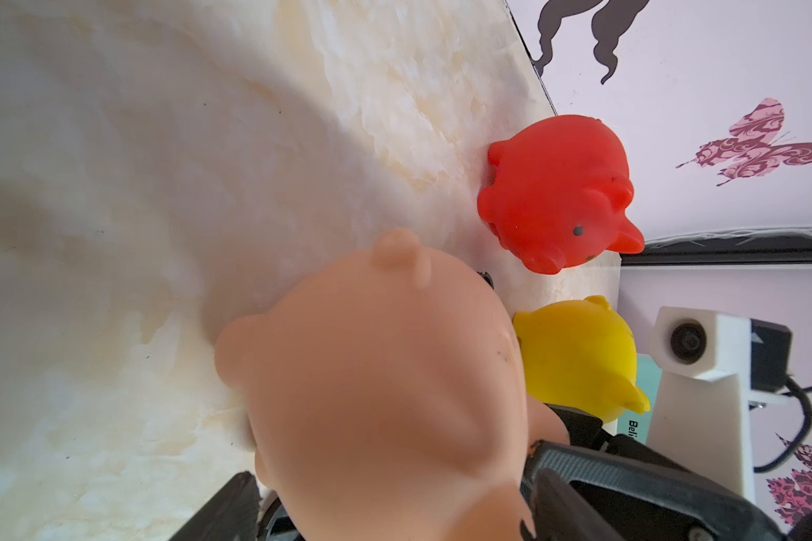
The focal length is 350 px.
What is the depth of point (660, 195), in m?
0.64
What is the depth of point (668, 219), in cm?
70.9
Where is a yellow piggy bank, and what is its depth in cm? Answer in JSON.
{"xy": [578, 346], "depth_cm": 31.5}
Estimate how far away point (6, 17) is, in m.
0.10
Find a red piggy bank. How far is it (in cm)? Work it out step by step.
Position in the image: (557, 199)
Edges: (536, 123), (573, 266)
Apparent span = sqrt((573 - 536)^2 + (266 - 123)^2) = 148 px
Real span: about 11.0 cm
Distance = focal length * real span / apparent span = 350 * 11.0 / 148 = 26.0 cm
